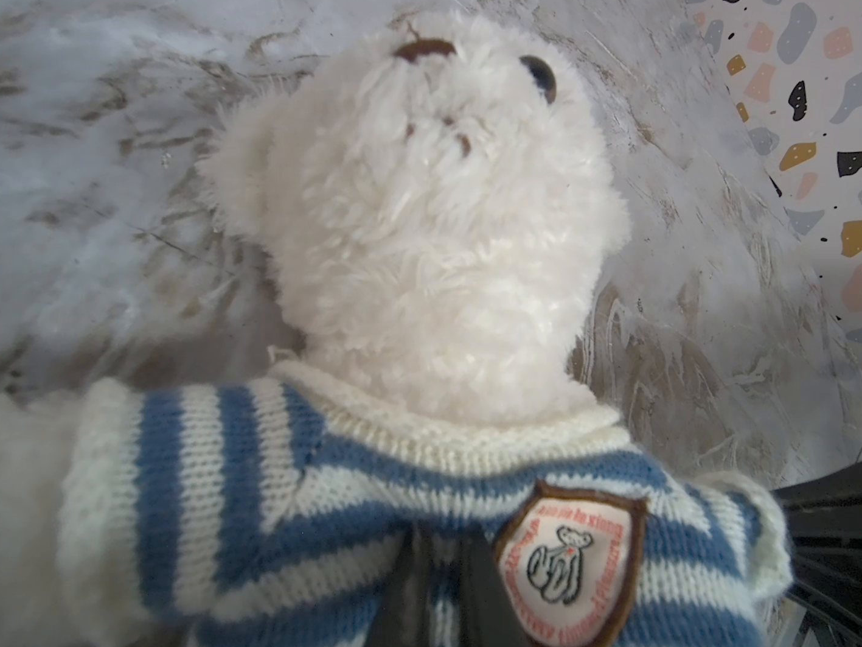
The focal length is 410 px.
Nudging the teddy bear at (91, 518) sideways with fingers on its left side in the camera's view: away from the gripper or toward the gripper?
toward the gripper
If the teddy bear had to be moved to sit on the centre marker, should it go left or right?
right
